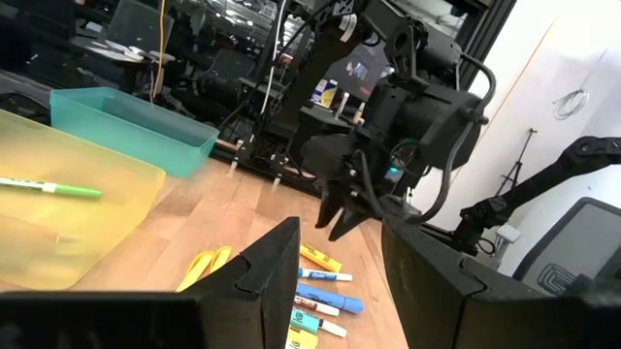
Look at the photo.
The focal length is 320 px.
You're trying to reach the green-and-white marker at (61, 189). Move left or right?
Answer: Left.
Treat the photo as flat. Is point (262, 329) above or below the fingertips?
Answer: Below.
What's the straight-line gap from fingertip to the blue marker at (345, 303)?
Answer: 32.9 cm.
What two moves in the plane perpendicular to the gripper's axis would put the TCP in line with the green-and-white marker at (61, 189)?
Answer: Left 32.1 cm, down 8.9 cm.
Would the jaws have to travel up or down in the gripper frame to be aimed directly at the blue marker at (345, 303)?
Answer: Down.
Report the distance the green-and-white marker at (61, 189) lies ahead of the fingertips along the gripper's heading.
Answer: 25.6 cm.
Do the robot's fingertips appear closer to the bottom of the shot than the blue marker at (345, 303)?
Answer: No.
